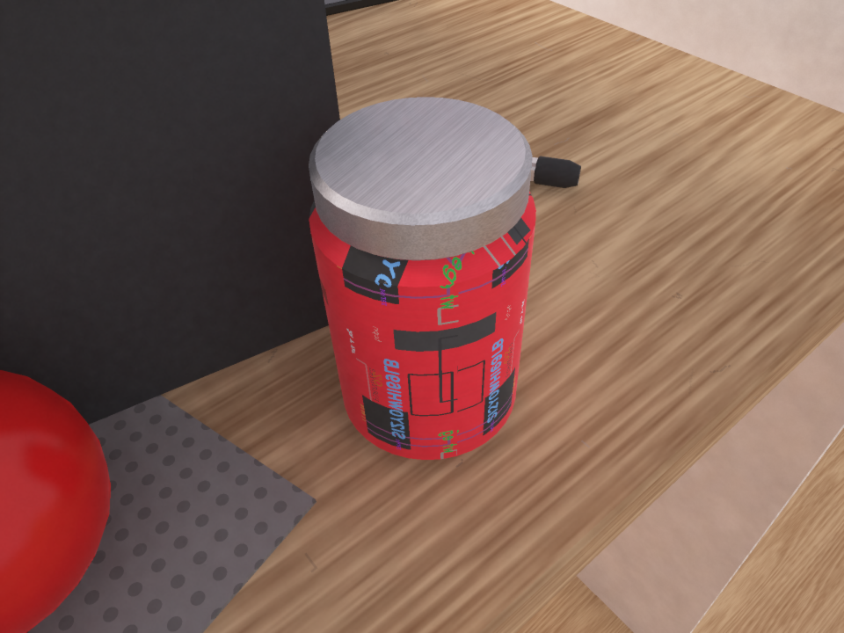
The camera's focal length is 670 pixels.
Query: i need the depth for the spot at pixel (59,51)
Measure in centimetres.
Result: 16.9
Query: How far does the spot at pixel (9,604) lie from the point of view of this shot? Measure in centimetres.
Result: 16.5
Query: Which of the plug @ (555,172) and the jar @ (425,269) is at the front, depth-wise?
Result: jar
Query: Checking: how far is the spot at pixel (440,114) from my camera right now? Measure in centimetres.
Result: 19.1
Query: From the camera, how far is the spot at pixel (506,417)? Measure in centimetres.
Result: 23.8
